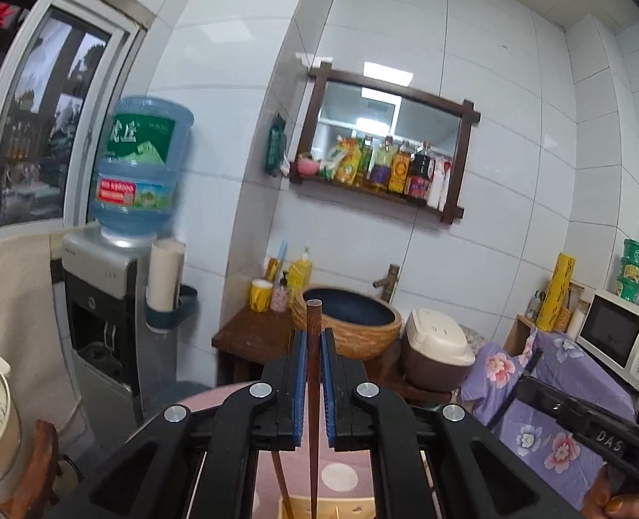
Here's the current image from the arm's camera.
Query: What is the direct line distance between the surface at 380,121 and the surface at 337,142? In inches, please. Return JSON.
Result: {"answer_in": 8.4}
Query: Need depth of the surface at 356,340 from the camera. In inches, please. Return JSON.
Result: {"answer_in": 30.8}
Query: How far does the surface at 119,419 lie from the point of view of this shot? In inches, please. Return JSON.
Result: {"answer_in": 25.6}
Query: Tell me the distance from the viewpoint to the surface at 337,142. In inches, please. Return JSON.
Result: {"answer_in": 43.4}
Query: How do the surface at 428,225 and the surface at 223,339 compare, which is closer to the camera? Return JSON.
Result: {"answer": "surface at 223,339"}
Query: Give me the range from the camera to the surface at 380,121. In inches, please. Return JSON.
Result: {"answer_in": 42.1}
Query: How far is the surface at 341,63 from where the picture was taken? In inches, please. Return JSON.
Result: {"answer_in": 40.8}
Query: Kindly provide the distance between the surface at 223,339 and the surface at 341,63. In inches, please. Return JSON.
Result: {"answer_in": 48.9}
